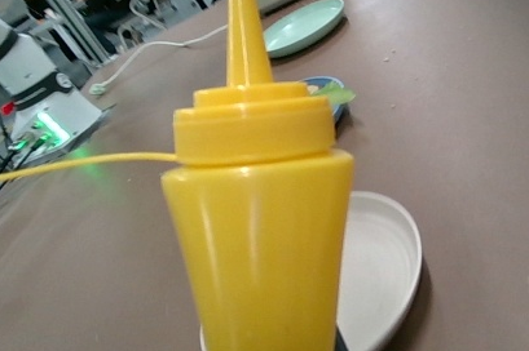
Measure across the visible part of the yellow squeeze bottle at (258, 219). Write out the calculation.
True size ~ 3.5 cm
Endpoints: (171, 211), (343, 227)
Size in pixels = sqrt((343 - 171)**2 + (227 - 211)**2) = 173 px
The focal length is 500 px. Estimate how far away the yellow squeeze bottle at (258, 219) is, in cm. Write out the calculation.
Distance from the camera = focal length * true size / size in pixels = 500 * 3.5 / 173 = 10.1 cm
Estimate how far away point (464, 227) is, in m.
0.407
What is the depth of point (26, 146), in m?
1.105
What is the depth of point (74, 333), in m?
0.536
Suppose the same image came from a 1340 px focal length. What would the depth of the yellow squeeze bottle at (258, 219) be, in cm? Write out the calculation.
Distance from the camera = focal length * true size / size in pixels = 1340 * 3.5 / 173 = 27.1 cm
